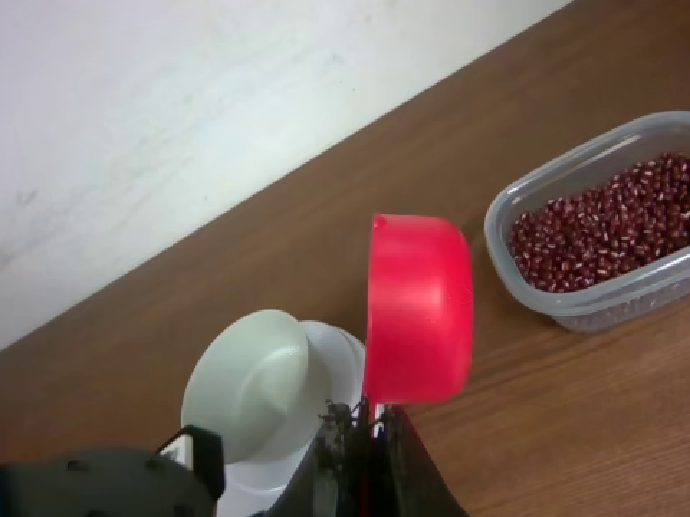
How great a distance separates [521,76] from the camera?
52.5 cm

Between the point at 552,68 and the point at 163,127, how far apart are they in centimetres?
47.9

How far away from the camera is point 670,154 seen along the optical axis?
1.005ft

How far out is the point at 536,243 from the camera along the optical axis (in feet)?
1.03

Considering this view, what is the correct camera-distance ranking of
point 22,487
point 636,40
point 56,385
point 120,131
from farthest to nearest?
point 56,385, point 120,131, point 636,40, point 22,487

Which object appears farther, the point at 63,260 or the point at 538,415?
the point at 63,260

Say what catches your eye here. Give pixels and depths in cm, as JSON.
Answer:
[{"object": "red scoop", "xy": [420, 310], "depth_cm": 8.8}]

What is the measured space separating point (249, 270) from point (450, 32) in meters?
0.39

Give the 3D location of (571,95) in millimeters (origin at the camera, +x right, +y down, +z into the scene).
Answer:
(234, -168, 464)

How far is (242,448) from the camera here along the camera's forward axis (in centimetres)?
36.3

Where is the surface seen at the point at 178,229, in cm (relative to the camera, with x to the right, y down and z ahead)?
(-25.1, -4.5, 72.8)

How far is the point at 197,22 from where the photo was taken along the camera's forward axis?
20.89 inches

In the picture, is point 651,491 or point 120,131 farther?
point 120,131

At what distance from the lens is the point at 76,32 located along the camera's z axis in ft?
1.73

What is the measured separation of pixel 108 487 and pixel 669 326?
0.32 metres

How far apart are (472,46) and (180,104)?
37.5 centimetres

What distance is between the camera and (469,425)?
328 mm

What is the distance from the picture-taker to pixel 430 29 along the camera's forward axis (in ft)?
1.85
